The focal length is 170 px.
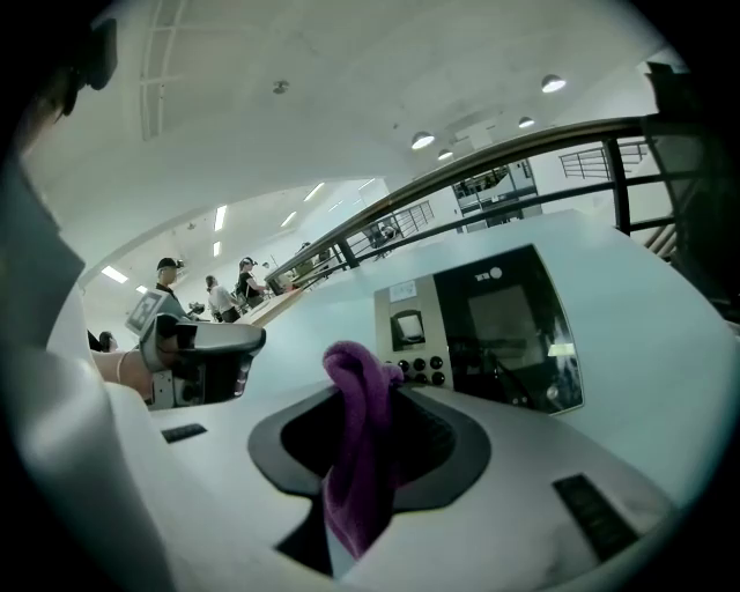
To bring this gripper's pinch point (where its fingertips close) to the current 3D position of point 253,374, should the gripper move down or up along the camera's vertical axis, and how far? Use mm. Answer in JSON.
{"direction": "down", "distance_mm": 162}

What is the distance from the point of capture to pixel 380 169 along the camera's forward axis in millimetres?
4262

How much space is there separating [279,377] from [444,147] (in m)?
7.16

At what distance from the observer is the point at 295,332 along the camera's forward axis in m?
0.52

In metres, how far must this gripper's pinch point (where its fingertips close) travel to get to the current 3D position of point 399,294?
0.09

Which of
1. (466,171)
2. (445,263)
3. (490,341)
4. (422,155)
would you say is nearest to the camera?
(490,341)

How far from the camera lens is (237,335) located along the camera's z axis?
159 mm

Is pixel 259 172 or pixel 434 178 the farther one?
pixel 259 172

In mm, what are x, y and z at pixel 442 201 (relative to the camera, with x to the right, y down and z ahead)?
(2812, -3684, 6344)

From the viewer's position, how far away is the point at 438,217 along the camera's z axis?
6621mm

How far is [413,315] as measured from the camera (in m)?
0.15

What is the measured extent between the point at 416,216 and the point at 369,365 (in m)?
6.76

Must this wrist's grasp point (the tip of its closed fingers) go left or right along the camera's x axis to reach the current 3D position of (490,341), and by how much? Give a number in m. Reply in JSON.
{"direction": "right", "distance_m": 0.096}

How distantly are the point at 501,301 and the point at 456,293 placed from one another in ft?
0.12

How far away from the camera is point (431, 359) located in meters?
0.13

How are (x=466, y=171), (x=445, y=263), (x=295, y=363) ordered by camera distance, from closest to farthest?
(x=295, y=363) < (x=445, y=263) < (x=466, y=171)

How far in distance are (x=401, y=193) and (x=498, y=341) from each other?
2.623 feet

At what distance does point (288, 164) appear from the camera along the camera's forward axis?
2325mm

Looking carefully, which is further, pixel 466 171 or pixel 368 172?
pixel 368 172

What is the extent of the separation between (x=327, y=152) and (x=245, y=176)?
5.518ft

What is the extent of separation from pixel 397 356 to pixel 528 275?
12.8 cm

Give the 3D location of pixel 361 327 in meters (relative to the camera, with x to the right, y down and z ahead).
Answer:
(-0.024, 0.075, 0.363)

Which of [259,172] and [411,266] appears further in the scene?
[259,172]

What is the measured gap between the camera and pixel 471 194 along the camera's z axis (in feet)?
19.25

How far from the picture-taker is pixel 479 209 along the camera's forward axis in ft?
19.51

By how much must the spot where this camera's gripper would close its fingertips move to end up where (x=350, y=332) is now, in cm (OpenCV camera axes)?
(-4.0, 3.3, 26.1)

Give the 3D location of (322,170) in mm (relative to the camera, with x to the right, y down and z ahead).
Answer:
(-978, -2350, 2890)
